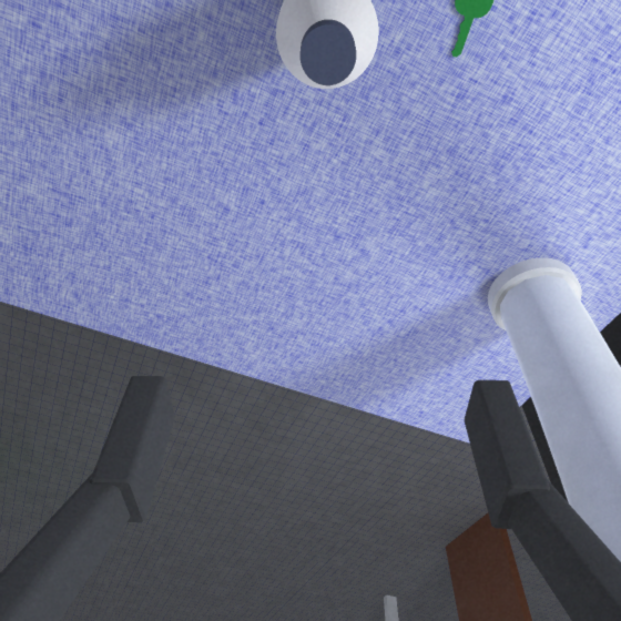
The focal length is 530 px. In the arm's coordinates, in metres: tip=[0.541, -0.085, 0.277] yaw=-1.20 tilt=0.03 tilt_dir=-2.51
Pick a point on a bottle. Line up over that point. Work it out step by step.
Bottle: at (327, 40)
Spot straight below the gripper: (319, 85)
Gap right in the picture ≈ 0.004 m
Gap up in the picture ≈ 0.035 m
Picture right, in the arm's axes = (cos(yaw), sin(yaw)) = (cos(-1.20), sin(-1.20)) = (0.362, -0.932)
Picture up, in the arm's axes = (-sin(yaw), cos(yaw)) = (0.932, 0.362)
Move = gap right · picture right + gap up · picture up = 0.004 · (0.362, -0.932) + 0.035 · (0.932, 0.362) = (0.034, 0.009) m
Goal = tip + move = (0.541, -0.085) + (0.034, 0.009) = (0.575, -0.076) m
Length of the move = √(0.034² + 0.009²) = 0.035 m
Lined up already (within 0.02 m)? 0.035 ≥ 0.02, so no
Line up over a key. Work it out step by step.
Key: at (468, 14)
Spot straight below the gripper: (319, 85)
Gap right in the picture ≈ 0.111 m
Gap up in the picture ≈ 0.020 m
Picture right, in the arm's axes = (cos(yaw), sin(yaw)) = (cos(-1.20), sin(-1.20)) = (0.362, -0.932)
Picture up, in the arm's axes = (-sin(yaw), cos(yaw)) = (0.932, 0.362)
Move = gap right · picture right + gap up · picture up = 0.111 · (0.362, -0.932) + 0.020 · (0.932, 0.362) = (0.059, -0.096) m
Goal = tip + move = (0.541, -0.085) + (0.059, -0.096) = (0.600, -0.181) m
Length of the move = √(0.059² + (-0.096)²) = 0.113 m
Lined up already (within 0.02 m)? 0.113 ≥ 0.02, so no
